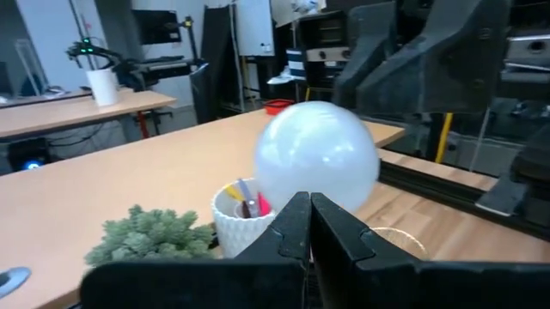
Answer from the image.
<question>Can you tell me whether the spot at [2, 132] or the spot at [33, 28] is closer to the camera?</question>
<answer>The closer one is the spot at [2, 132].</answer>
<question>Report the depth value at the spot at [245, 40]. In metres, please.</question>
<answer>That's 3.71 m.</answer>
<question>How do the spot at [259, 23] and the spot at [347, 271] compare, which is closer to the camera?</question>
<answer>Pretty sure it's the spot at [347, 271].</answer>
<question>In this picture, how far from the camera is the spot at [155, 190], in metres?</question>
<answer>0.73 m or so.</answer>
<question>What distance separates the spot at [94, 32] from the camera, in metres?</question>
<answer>Roughly 3.36 m from the viewpoint.</answer>
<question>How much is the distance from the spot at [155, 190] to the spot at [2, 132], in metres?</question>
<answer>I'd say 1.44 m.</answer>
